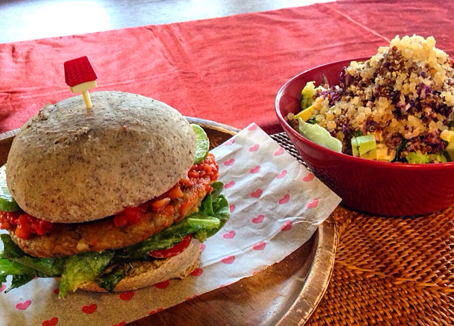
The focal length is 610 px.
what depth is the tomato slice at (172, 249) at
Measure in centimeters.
roughly 35.1 centimeters
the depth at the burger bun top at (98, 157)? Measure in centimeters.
roughly 32.4 centimeters
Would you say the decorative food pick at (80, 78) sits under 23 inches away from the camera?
yes
